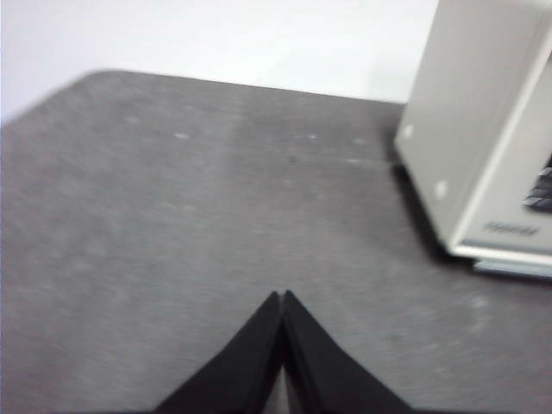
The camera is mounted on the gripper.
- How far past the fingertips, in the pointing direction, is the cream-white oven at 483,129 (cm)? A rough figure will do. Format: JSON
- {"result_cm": 18}
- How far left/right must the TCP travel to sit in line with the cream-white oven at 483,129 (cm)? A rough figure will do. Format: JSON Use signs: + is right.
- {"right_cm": 14}
